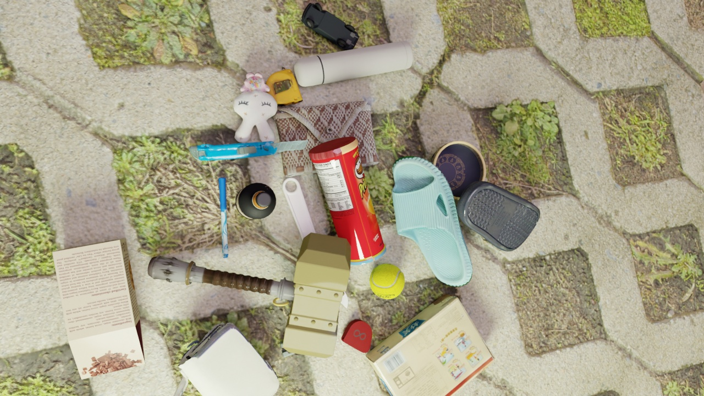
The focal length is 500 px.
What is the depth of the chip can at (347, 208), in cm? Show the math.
Edge pixels: (331, 140), (363, 263)
Actual size across the line of sight: about 22.5 cm
Size in pixels = sqrt((363 - 331)^2 + (263 - 140)^2) = 127 px
Distance = focal length * actual size / size in pixels = 500 * 22.5 / 127 = 88.6 cm
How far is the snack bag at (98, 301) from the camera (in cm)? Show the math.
Edge pixels: (88, 245), (112, 372)
Actual size across the line of sight: about 20.6 cm
Size in pixels = sqrt((112 - 88)^2 + (372 - 245)^2) = 129 px
Distance = focal length * actual size / size in pixels = 500 * 20.6 / 129 = 79.8 cm
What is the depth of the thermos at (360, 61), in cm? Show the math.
Edge pixels: (294, 73), (413, 54)
Actual size across the line of sight: about 22.5 cm
Size in pixels = sqrt((413 - 294)^2 + (73 - 54)^2) = 121 px
Distance = focal length * actual size / size in pixels = 500 * 22.5 / 121 = 93.0 cm
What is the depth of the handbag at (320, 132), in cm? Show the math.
Edge pixels: (279, 140), (372, 127)
Actual size across the line of sight: about 17.4 cm
Size in pixels = sqrt((372 - 279)^2 + (140 - 127)^2) = 94 px
Distance = focal length * actual size / size in pixels = 500 * 17.4 / 94 = 92.6 cm
